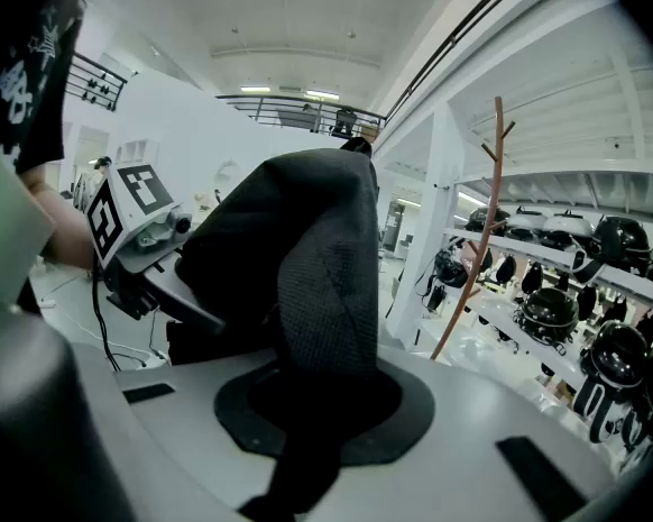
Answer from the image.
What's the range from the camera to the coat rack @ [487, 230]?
0.52 meters
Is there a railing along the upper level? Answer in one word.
Yes
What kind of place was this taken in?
It was taken inside a large, bright room with white walls and an upper level.
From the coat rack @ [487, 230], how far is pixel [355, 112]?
4.72 meters
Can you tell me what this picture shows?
A dark, fabric-like object stands in front of the camera in a bright white indoor space, with a brown branched pole and shelves of black gear to the right and part of a person to the left.
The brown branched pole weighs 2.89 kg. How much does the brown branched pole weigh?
The brown branched pole weighs 2.89 kg.
